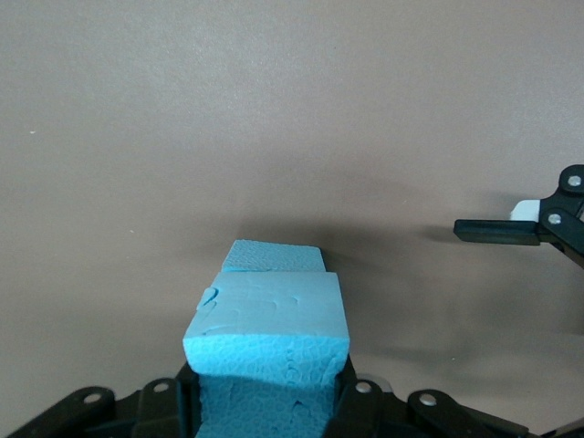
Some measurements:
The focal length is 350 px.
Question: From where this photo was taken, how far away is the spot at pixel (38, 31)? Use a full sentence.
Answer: The spot at pixel (38, 31) appears at a camera distance of 0.215 m.

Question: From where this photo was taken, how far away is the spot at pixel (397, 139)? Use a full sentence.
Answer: The spot at pixel (397, 139) appears at a camera distance of 0.238 m.

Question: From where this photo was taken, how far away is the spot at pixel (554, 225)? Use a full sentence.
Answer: The spot at pixel (554, 225) appears at a camera distance of 0.153 m.

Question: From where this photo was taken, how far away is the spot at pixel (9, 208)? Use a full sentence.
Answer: The spot at pixel (9, 208) appears at a camera distance of 0.237 m.

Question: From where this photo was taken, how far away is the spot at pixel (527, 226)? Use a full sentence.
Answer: The spot at pixel (527, 226) appears at a camera distance of 0.162 m.

